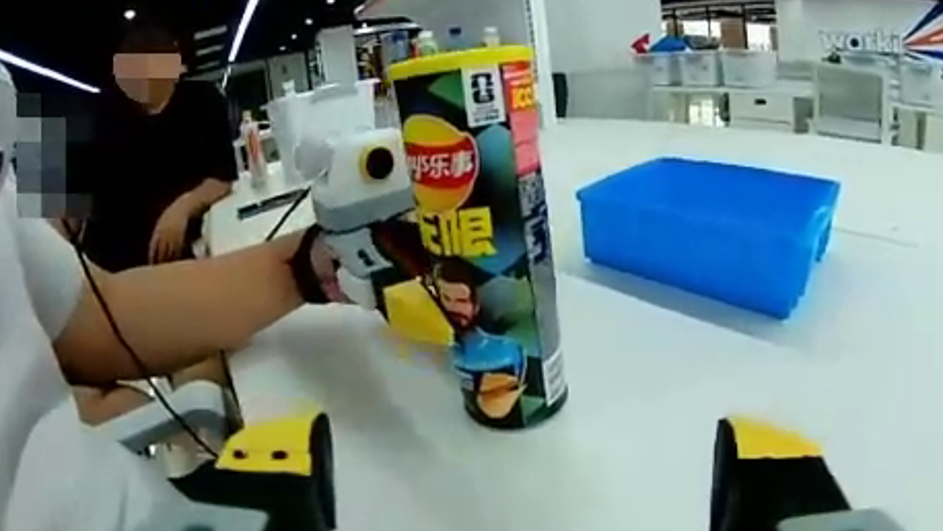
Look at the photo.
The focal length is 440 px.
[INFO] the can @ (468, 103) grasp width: 2 inches
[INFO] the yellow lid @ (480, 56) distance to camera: 7 inches
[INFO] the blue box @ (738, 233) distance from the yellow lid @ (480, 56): 9 inches
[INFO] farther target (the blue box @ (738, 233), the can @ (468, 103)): the blue box
